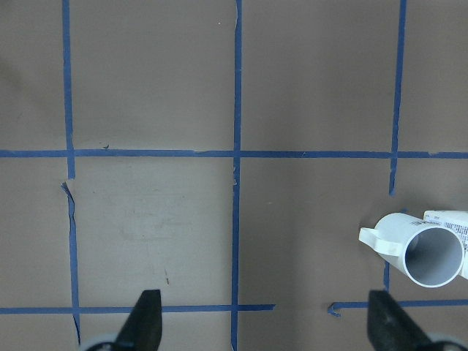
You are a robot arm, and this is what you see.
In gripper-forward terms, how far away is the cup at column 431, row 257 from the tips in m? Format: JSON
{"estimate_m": 0.320}
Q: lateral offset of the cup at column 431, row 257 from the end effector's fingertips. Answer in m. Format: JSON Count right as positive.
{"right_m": 0.267}
